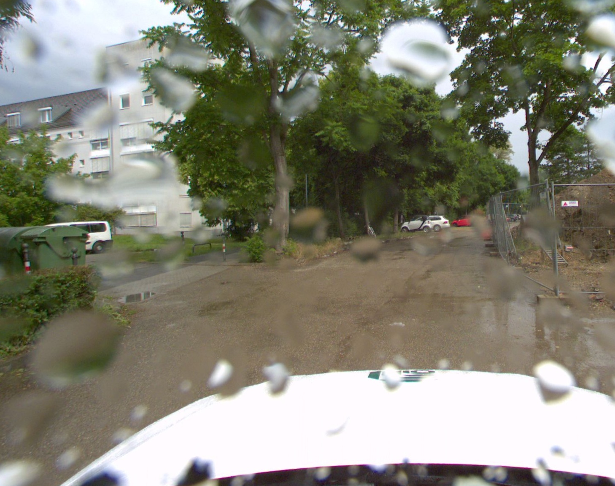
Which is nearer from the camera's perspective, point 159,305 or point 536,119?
point 159,305

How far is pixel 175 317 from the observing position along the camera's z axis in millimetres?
7187

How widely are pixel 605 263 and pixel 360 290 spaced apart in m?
7.57

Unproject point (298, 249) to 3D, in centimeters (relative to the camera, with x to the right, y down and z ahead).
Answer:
(-19, 21, 1461)

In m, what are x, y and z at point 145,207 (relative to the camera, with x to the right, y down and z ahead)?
(-15.51, -3.63, 45.48)

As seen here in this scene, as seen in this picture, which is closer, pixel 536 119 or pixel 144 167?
pixel 536 119

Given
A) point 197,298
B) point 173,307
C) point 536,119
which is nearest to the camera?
point 173,307

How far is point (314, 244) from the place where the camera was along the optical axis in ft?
52.9

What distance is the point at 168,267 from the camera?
15132 mm

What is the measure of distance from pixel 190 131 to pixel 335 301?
1076 centimetres

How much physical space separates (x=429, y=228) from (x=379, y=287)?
26500 mm

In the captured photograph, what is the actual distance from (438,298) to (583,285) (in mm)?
3057

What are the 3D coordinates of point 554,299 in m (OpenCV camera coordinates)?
(4.02, 0.94, 6.06)

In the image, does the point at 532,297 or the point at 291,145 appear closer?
the point at 532,297

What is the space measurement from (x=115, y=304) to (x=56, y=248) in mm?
4519

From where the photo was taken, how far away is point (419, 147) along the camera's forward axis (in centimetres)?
2426

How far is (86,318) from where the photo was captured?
6.47 meters

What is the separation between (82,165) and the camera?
162 ft

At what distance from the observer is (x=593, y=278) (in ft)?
25.0

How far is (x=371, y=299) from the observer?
7.63 metres

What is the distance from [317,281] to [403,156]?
15611 millimetres

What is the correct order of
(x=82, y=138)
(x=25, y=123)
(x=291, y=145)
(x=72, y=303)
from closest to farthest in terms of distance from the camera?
(x=72, y=303)
(x=291, y=145)
(x=82, y=138)
(x=25, y=123)

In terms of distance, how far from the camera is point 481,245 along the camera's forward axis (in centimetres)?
1664
